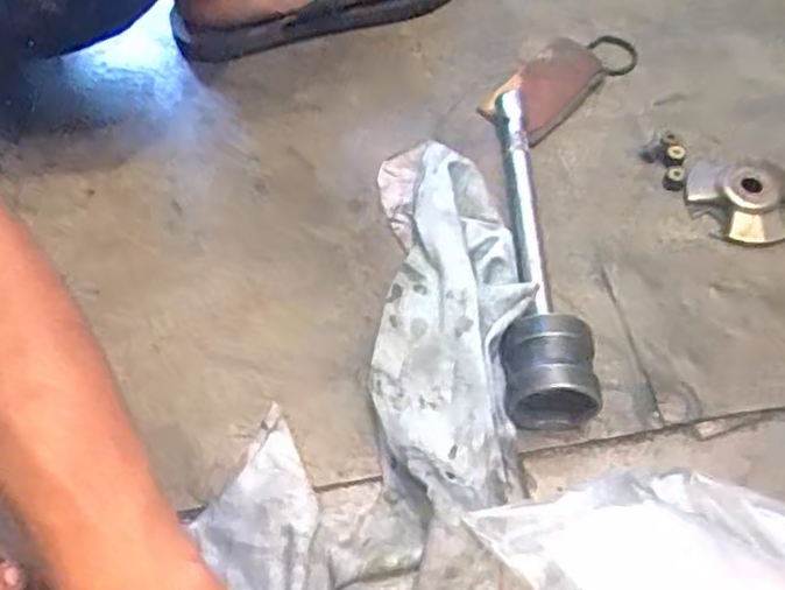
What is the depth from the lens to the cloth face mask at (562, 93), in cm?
61.1
